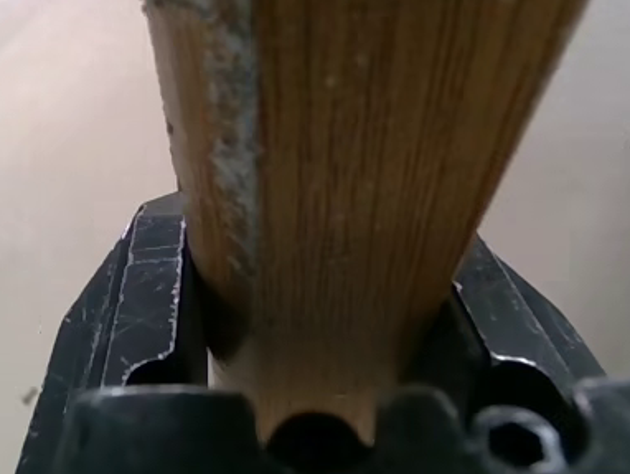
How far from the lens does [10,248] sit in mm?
216

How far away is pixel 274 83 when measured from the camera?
59 mm

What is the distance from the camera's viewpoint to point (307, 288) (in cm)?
6.7

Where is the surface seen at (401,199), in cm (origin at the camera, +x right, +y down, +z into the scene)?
(0.8, -0.4, 6.3)

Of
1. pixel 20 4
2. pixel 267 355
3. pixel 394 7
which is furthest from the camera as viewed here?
pixel 20 4

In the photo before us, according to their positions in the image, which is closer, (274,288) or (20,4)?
(274,288)

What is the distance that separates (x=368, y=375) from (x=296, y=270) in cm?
2.5

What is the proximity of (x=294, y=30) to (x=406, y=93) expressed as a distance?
1.3cm

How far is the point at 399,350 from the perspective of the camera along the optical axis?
0.08m

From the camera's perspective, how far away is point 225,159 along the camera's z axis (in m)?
0.07

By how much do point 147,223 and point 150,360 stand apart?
0.03 meters

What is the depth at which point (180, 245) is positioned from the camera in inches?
3.05

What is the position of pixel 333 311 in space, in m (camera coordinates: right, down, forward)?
(0.002, 0.008, 0.071)

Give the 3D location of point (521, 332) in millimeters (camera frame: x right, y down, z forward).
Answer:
(21, 10, 71)

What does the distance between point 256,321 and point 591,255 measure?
6.6 centimetres

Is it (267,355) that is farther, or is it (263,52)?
(267,355)

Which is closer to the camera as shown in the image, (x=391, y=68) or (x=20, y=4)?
(x=391, y=68)

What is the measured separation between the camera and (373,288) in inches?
2.70

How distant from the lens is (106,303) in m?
0.07

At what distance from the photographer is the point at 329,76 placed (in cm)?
5.9

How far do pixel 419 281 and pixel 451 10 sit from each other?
1.08 inches

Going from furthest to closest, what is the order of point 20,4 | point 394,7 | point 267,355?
point 20,4
point 267,355
point 394,7
